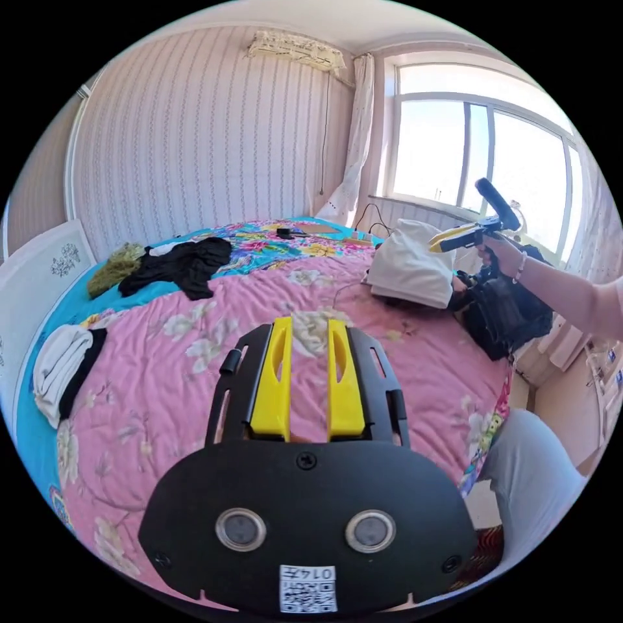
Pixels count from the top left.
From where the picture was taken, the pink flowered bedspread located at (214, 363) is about thirty-seven centimetres away.
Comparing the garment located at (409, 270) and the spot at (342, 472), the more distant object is the garment located at (409, 270).
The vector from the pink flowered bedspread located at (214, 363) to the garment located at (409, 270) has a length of fifty-eight centimetres.
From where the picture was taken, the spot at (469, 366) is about thirty-nine centimetres away.
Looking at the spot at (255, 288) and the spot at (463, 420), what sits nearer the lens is the spot at (463, 420).
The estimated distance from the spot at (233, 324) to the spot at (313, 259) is fifty-five centimetres.
